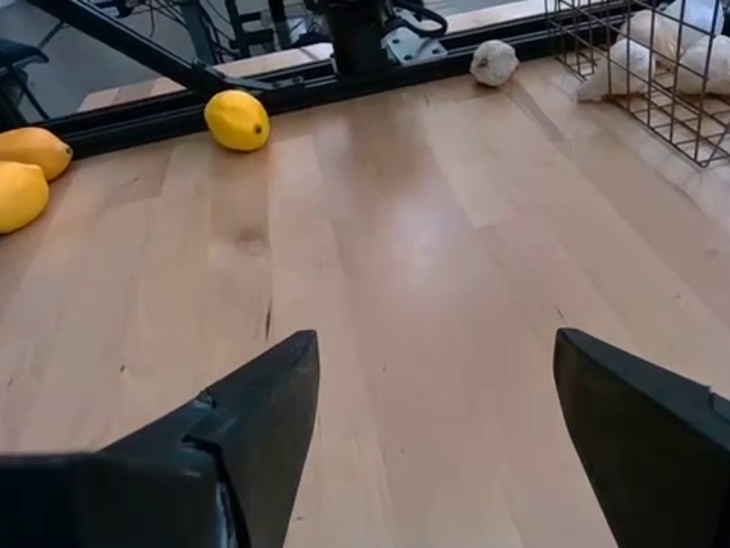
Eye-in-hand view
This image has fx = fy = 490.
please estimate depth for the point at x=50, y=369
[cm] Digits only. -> 30.1
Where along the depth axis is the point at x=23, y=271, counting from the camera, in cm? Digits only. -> 37.8
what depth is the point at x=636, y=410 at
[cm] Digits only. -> 7.4
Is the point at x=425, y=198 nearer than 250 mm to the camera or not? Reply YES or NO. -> NO.
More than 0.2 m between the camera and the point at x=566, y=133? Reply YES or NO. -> YES.
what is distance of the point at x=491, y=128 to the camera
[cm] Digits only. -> 42.6
